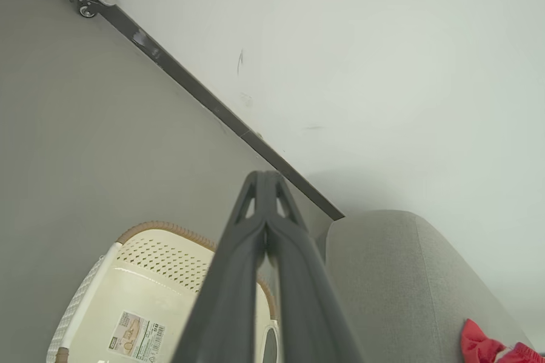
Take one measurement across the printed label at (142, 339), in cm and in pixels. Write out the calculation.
Physical size ≈ 8.3 cm
Endpoints: (114, 329), (159, 346)
Size in the image = √((159 - 114)² + (346 - 329)²) = 48 px
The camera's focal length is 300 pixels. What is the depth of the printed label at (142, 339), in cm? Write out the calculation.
Distance from the camera = focal length × physical size / size in the image = 300 × 8.3 / 48 = 51.9 cm
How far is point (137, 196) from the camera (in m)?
0.603
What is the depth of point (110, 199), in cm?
55.9
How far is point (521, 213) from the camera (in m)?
0.890
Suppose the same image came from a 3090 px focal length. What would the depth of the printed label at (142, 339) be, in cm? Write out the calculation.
Distance from the camera = focal length × physical size / size in the image = 3090 × 8.3 / 48 = 534.3 cm
